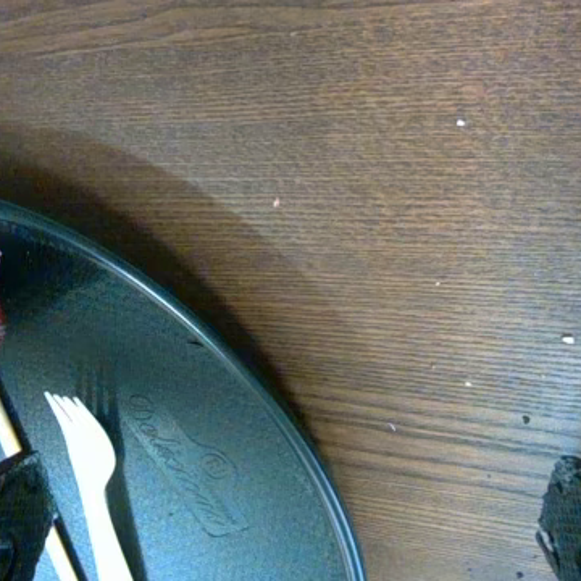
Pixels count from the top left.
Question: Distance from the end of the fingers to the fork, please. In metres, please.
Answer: Close to 0.191m.

